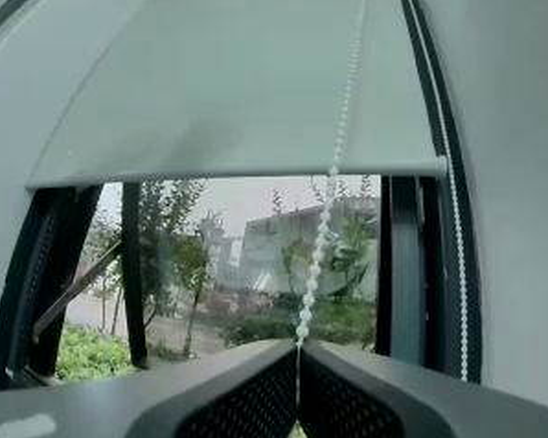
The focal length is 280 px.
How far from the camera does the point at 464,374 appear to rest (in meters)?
0.192

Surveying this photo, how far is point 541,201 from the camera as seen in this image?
120 millimetres

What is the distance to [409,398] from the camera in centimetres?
6.2

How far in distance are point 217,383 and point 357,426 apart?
0.044 meters

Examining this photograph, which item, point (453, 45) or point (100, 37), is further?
point (100, 37)

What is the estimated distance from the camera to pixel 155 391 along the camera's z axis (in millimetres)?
68

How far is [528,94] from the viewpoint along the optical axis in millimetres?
123

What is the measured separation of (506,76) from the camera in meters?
0.147

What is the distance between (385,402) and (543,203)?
150 millimetres

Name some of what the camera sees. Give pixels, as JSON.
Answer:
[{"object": "chain", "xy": [331, 179]}, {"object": "blind", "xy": [247, 57]}]

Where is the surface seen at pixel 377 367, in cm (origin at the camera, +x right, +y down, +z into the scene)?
(3.3, 4.9, 8.1)

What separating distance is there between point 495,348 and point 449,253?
0.321 feet

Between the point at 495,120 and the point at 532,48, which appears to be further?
the point at 495,120

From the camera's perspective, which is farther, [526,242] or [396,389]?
[526,242]

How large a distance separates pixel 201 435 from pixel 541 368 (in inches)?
6.96

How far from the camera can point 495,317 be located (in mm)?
176

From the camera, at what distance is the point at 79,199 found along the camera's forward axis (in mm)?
590

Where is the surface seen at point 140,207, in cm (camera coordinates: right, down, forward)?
(-35.1, -3.0, 70.2)
